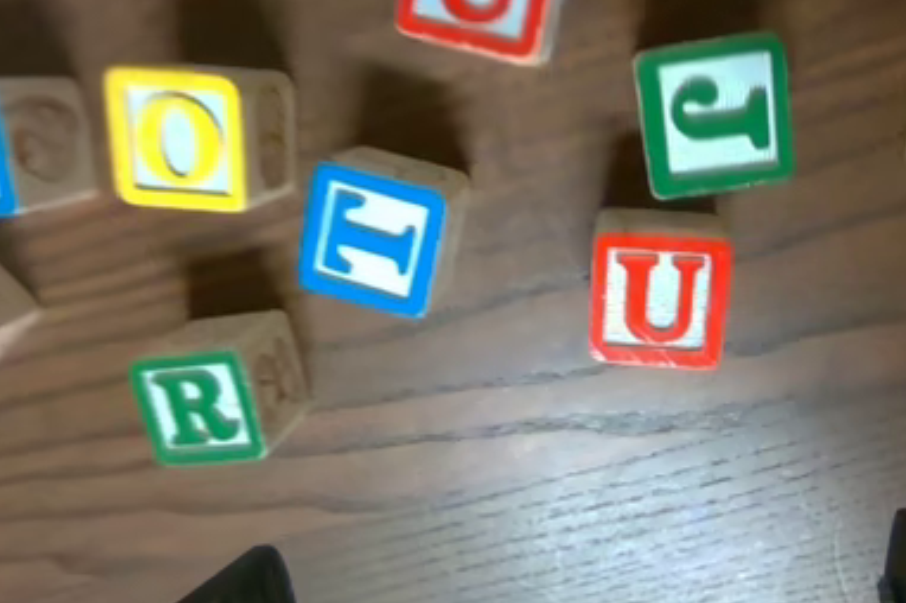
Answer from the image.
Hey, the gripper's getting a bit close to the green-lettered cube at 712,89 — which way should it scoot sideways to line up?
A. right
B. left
A
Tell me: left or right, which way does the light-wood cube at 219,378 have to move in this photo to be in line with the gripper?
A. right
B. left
A
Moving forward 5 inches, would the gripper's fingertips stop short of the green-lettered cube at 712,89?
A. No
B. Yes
A
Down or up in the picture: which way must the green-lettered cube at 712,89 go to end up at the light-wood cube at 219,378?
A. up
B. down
B
